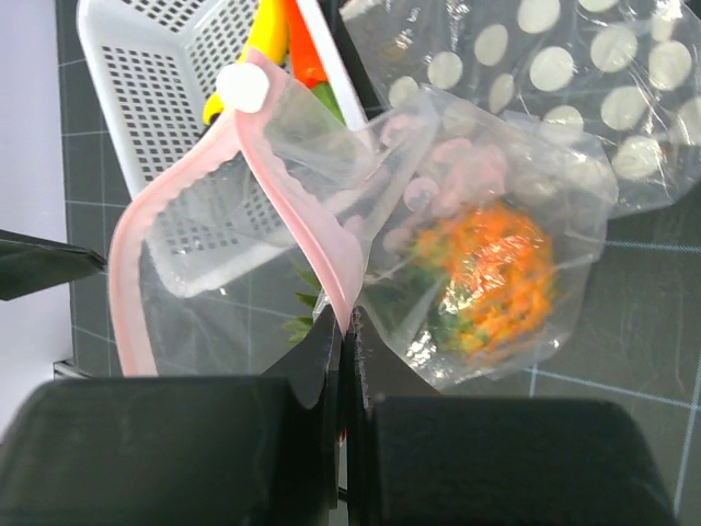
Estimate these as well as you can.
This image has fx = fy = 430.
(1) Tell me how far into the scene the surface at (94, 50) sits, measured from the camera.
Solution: 44.8 centimetres.
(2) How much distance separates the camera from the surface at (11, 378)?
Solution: 73.6 centimetres.
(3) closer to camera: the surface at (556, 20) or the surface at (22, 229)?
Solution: The surface at (556, 20).
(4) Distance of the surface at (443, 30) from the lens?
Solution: 35.3 centimetres.
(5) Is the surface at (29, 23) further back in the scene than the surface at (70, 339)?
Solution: No.
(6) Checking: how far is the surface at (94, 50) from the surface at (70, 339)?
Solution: 57.6 centimetres.
